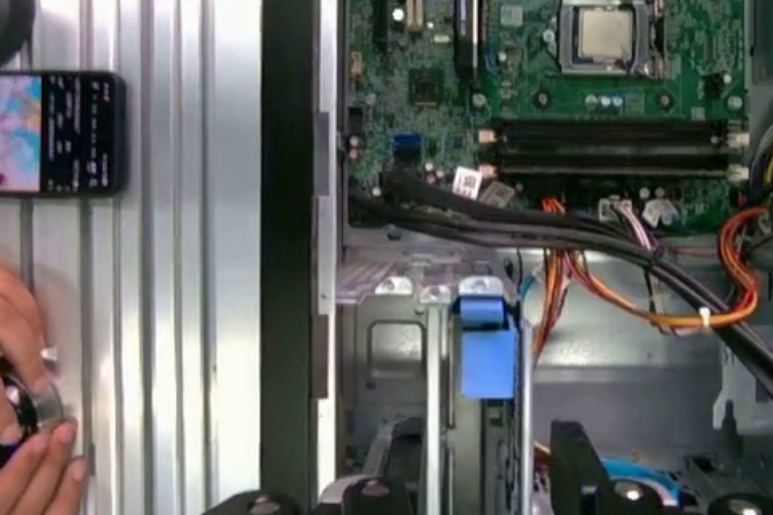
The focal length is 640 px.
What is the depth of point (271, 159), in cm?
23.2
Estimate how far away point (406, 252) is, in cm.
39.5
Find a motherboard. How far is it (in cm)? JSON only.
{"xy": [546, 40], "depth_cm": 38.7}
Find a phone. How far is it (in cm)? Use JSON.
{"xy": [23, 133], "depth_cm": 39.4}
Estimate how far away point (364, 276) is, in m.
0.308
